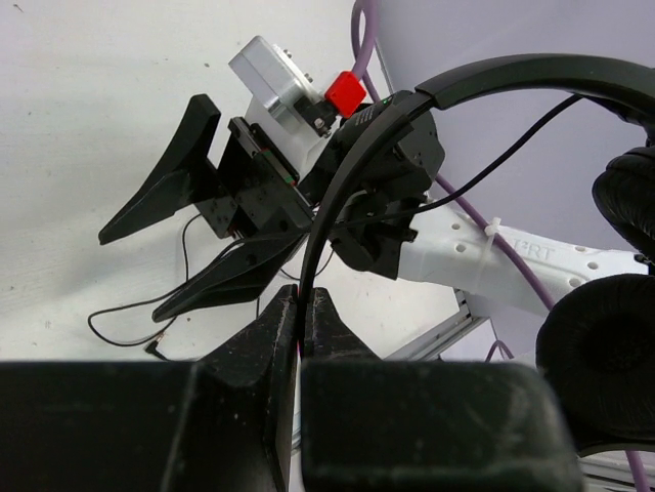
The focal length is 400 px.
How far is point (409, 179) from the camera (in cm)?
29.1
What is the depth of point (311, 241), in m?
0.122
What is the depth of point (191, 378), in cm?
3.8
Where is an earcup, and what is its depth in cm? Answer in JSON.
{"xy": [597, 335], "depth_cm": 15.7}
